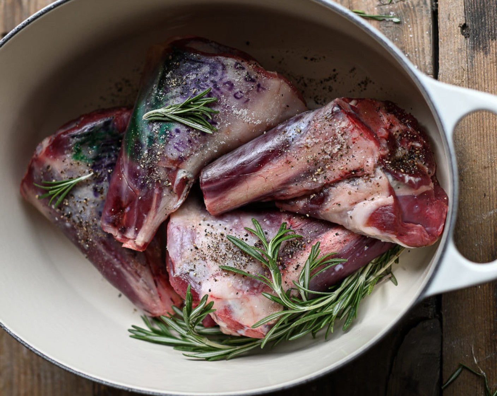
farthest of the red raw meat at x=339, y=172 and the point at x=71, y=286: The point at x=71, y=286.
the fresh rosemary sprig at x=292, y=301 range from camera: 18.9 inches.
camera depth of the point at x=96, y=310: 22.3 inches.
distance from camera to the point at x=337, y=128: 18.6 inches.
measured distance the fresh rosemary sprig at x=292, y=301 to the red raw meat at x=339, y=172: 3.5 inches.
